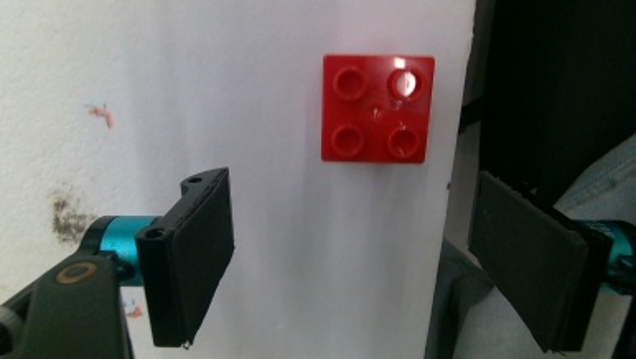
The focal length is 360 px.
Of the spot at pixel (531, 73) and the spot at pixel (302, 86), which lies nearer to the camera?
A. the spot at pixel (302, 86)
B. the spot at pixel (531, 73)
A

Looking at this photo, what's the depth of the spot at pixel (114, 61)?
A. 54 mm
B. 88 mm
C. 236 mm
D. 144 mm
D

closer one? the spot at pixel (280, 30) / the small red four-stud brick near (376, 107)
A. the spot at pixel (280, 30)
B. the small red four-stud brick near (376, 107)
B

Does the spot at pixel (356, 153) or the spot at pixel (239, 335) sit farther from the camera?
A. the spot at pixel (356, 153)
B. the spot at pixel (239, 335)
B

